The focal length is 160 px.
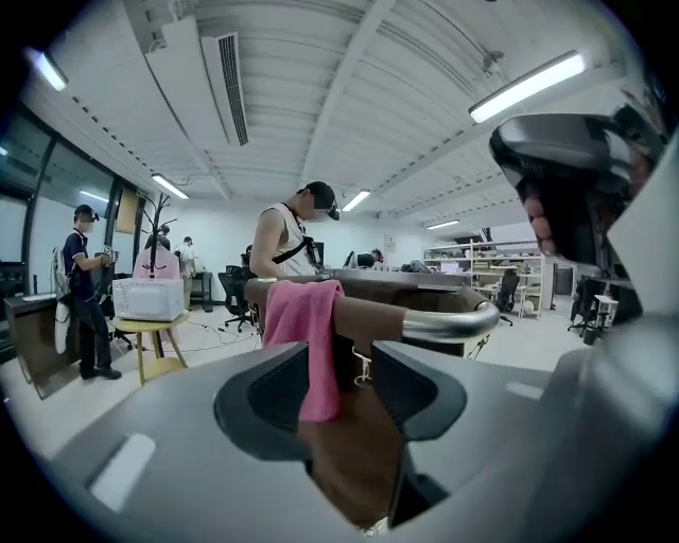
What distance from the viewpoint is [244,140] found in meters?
1.949

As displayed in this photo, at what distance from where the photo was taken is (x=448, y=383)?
4.9cm

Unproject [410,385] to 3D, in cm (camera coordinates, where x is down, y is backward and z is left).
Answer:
(6.3, -6.5, -3.4)

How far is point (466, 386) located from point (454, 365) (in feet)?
0.054

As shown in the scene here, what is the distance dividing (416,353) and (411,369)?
1.6cm

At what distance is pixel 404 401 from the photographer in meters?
0.069

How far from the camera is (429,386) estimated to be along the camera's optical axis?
53mm

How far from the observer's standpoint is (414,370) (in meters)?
0.063

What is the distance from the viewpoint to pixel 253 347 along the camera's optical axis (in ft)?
7.081

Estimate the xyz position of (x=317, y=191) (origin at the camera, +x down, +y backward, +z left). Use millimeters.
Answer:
(-394, -839, 141)

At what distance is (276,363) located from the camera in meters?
0.072

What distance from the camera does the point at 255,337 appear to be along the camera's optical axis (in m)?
2.450

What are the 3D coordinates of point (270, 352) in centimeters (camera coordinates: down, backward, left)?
(5.3, -8.1, 4.3)

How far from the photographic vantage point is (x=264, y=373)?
60mm
